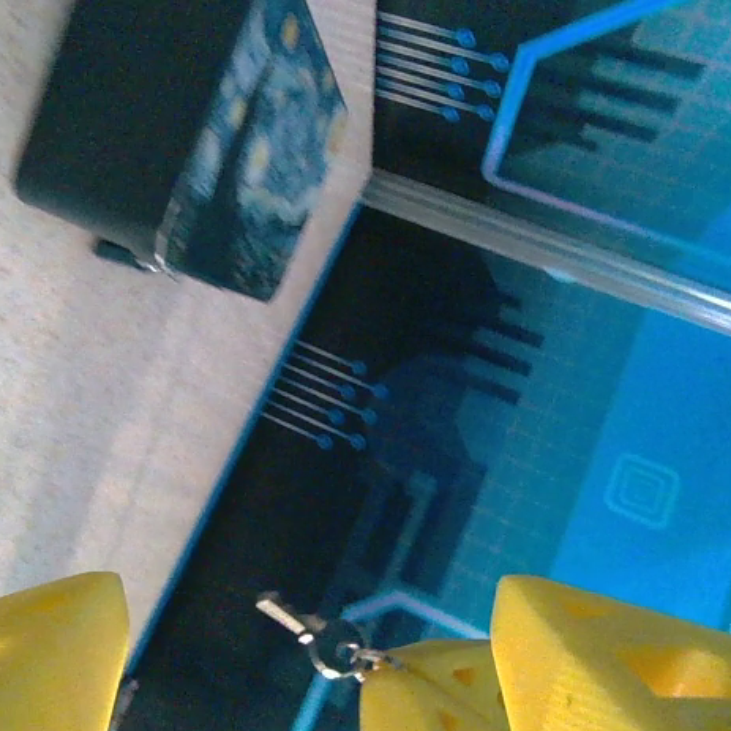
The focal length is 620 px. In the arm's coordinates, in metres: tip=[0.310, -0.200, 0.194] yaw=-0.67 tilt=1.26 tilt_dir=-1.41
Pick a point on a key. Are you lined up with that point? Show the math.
Key: pixel (324, 638)
Going straight down, the gripper lands: left of the picture
Error right in the picture ≈ -0.003 m
Error up in the picture ≈ -0.062 m
Picture right, in the arm's axes = (cos(yaw), sin(yaw)) = (cos(-0.67), sin(-0.67)) = (0.784, -0.621)
Picture up, in the arm's axes = (-sin(yaw), cos(yaw)) = (0.621, 0.784)
Move = error right · picture right + error up · picture up = -0.003 · (0.784, -0.621) + (-0.062) · (0.621, 0.784) = (-0.041, -0.047) m
Goal = tip + move = (0.310, -0.200) + (-0.041, -0.047) = (0.269, -0.247) m
Distance to move = √((-0.041)² + (-0.047)²) = 0.062 m
Lined up (within 0.02 m)? 0.062 ≥ 0.02, so no
